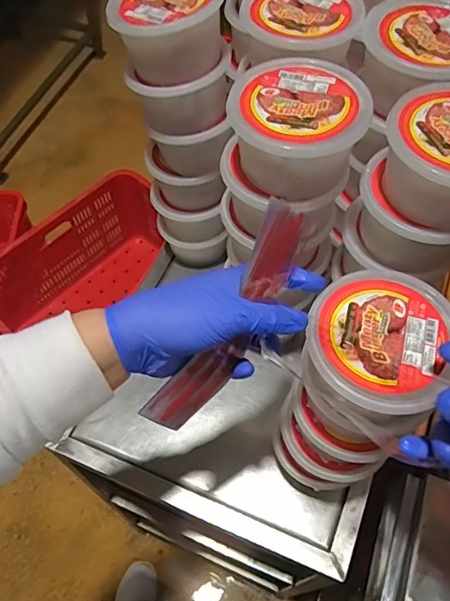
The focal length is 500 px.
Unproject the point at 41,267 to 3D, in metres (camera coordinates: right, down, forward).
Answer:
(-0.482, -0.086, 1.303)

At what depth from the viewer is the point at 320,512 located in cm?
59.6

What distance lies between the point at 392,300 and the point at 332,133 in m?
0.141

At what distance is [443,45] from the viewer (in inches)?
18.48

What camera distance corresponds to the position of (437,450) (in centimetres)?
30.1

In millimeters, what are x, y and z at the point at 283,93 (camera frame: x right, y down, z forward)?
(50, -176, 434)

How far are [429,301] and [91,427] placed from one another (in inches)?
18.00

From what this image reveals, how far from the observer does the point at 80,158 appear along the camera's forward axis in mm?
2170

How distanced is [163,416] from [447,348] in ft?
0.678

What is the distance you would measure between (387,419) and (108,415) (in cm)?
39.2

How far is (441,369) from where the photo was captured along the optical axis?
363 millimetres

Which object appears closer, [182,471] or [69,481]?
[182,471]

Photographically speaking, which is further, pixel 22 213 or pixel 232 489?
pixel 22 213

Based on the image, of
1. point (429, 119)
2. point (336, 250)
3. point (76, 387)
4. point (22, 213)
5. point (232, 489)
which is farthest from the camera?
point (22, 213)

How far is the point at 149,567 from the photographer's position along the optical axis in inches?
47.14

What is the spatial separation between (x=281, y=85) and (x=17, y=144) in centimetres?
198.6

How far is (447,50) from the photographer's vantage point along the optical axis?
465 mm

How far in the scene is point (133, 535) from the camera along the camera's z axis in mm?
1289

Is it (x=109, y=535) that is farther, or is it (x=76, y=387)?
(x=109, y=535)

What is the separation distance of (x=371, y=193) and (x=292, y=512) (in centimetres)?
39.2

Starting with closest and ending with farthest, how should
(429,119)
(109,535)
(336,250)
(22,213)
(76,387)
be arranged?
(76,387)
(429,119)
(336,250)
(109,535)
(22,213)

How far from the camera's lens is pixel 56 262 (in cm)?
133.5

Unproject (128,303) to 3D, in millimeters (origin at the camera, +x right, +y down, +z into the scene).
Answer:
(-64, 2, 329)
